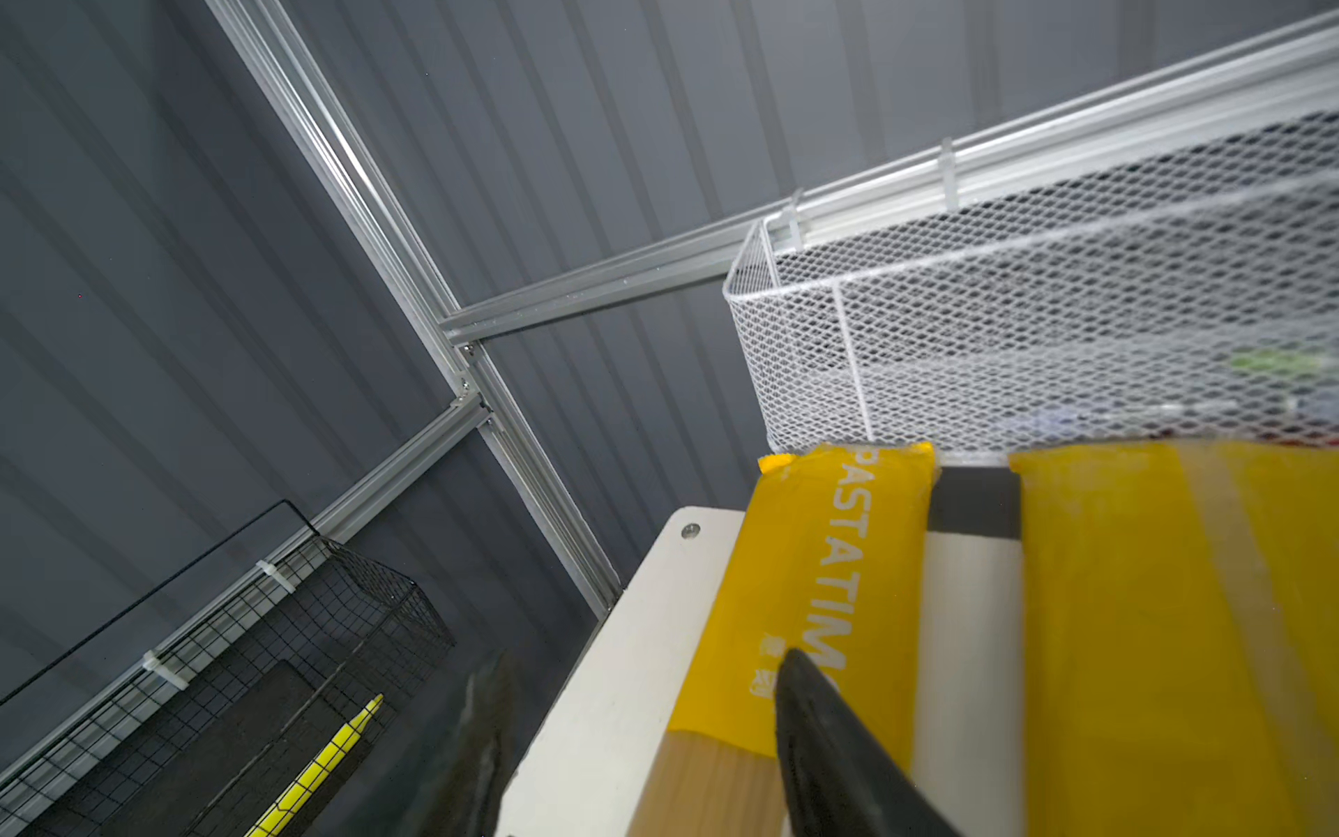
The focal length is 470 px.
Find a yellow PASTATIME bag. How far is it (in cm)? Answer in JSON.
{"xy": [820, 588], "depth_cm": 18.0}
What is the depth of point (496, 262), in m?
0.51
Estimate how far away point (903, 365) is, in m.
0.23
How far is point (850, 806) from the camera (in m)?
0.07
